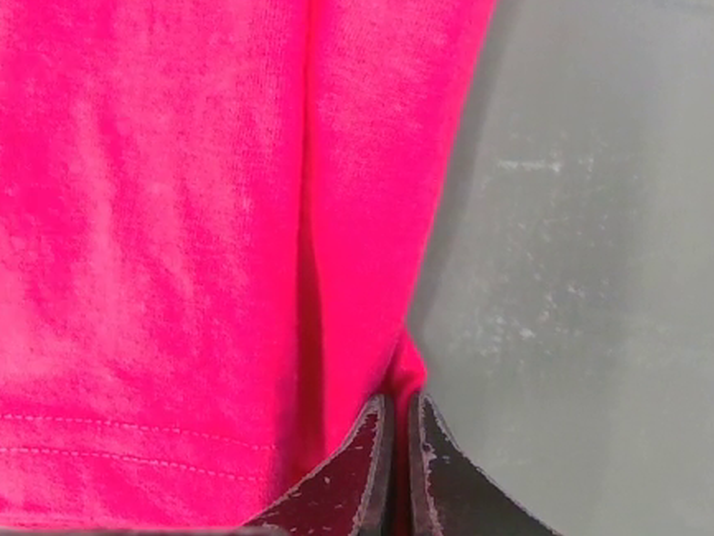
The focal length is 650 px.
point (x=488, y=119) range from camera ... 0.141 metres
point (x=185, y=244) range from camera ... 0.132 metres
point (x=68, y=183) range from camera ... 0.132 metres
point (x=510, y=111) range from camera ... 0.141 metres
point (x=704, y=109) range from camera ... 0.139 metres
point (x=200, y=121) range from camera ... 0.129 metres
